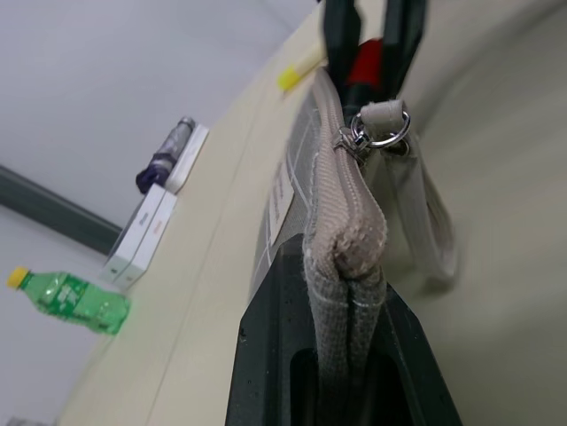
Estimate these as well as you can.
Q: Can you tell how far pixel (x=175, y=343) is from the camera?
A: Roughly 30.3cm from the viewpoint.
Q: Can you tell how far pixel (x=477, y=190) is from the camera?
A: Roughly 13.7cm from the viewpoint.
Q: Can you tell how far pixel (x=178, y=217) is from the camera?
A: Roughly 55.7cm from the viewpoint.
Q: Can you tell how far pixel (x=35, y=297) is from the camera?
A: Roughly 43.3cm from the viewpoint.
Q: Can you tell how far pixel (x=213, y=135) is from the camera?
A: Roughly 72.0cm from the viewpoint.
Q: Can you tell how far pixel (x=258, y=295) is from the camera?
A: Roughly 7.1cm from the viewpoint.
